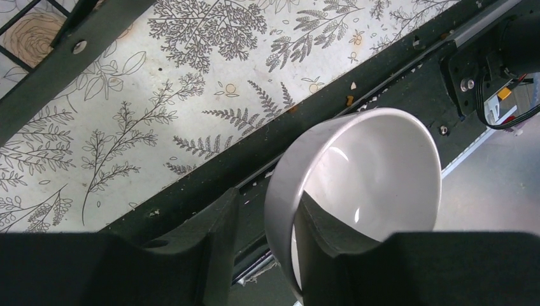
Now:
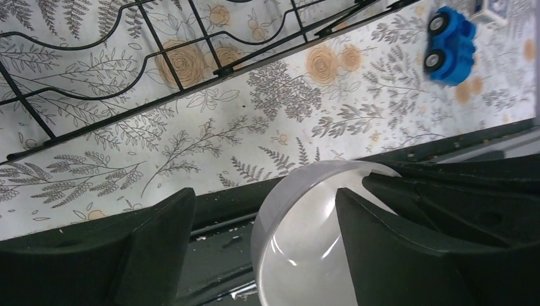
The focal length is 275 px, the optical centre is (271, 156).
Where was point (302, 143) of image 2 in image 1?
[259, 85]
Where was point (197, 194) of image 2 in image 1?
[152, 195]
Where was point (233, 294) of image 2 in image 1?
[240, 280]
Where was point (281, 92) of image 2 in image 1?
[203, 30]
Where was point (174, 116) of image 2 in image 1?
[75, 117]
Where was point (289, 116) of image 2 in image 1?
[228, 58]
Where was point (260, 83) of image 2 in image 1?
[170, 30]
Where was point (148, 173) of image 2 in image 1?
[78, 196]
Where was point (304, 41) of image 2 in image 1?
out of view
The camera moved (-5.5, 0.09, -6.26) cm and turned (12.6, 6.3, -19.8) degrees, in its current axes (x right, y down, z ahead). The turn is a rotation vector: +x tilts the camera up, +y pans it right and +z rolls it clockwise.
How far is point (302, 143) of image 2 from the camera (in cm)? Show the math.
Match in image 1: (259, 85)
Lens distortion: small
Without the rotation = (259, 85) rotated by (-12.6, -6.3, 19.8) degrees = (244, 141)
Disparity in x = 244 − 302 = -58 px
Pixels from centre = 244 − 271 = -27 px
Depth = (focal length × move right − pixels from centre × move ahead) ÷ disparity = (275 × (-5.5) − (-27) × (-6.26)) ÷ (-58) = (-1512.5 − 169.02) ÷ (-58) = -1681.52 ÷ (-58) = 29.0 cm
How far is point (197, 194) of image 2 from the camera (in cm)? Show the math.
Match in image 1: (152, 195)
Lens distortion: small
Without the rotation = (152, 195) rotated by (-12.6, -6.3, 19.8) degrees = (91, 209)
Disparity in x = 91 − 197 = -106 px
Pixels from centre = 91 − 271 = -180 px
Depth = (focal length × move right − pixels from centre × move ahead) ÷ disparity = (275 × (-5.5) − (-180) × (-6.26)) ÷ (-106) = (-1512.5 − 1126.8) ÷ (-106) = -2639.3 ÷ (-106) = 24.9 cm
